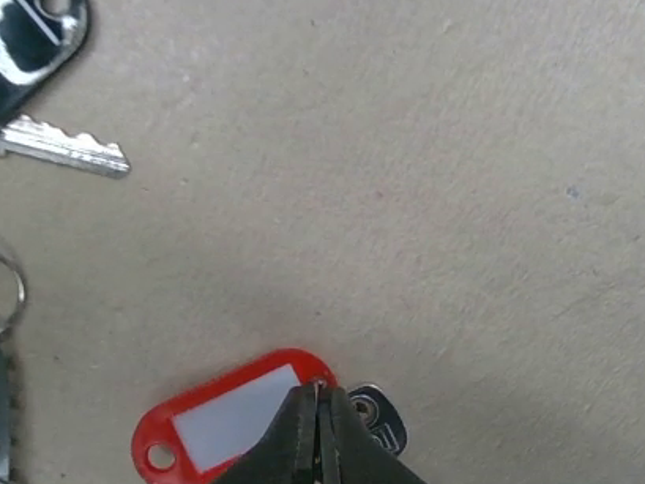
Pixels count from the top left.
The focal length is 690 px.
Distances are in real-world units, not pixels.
What's the length of the vector from point (529, 372) to point (369, 469)? Round it. The Euclidean distance from point (529, 372) to point (369, 469) measures 0.07 m.
Length of the straight line joining point (190, 112) and point (16, 82)? Round it. The estimated distance from point (16, 82) to point (190, 112) is 0.04 m.
For this image, is point (190, 112) less than 0.1 m away from the camera? Write 1 for yes and 0 for no. 0
is point (207, 330) further away than 0.3 m from cam
Write 1 for yes and 0 for no. 0
How much distance separates the camera from point (16, 82)? Round it. The depth of point (16, 82) is 0.15 m.
distance camera point (417, 212)
Round it. From the viewpoint of this photo, point (417, 212) is 0.15 m away.
